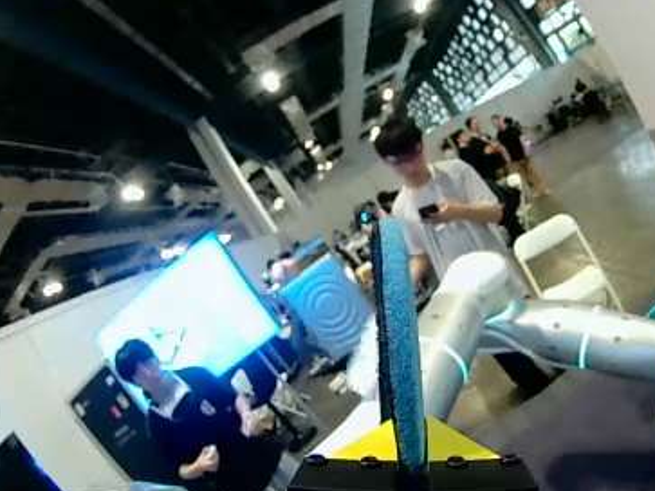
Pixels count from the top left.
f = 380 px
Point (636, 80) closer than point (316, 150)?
Yes
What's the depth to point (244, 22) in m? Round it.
4.4 m
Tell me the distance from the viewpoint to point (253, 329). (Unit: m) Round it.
2.0 m
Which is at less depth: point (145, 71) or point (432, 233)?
Point (432, 233)
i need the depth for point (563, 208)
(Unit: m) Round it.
4.1 m
